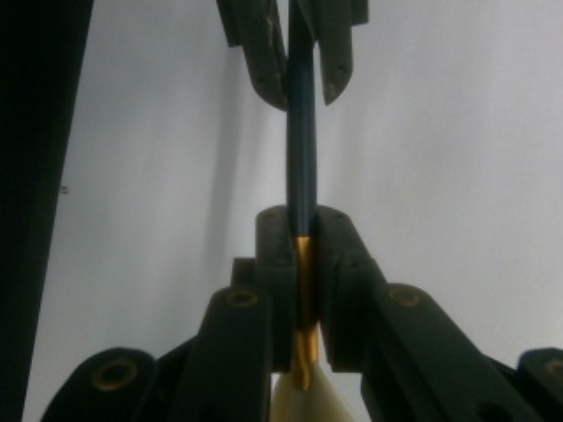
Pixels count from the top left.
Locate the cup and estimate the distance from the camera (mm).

No cup in view, so I can't say.

What distance separates the gold ferrule from the camera? Answer in a sentence.

Measured from the camera, the gold ferrule is 92 mm away.

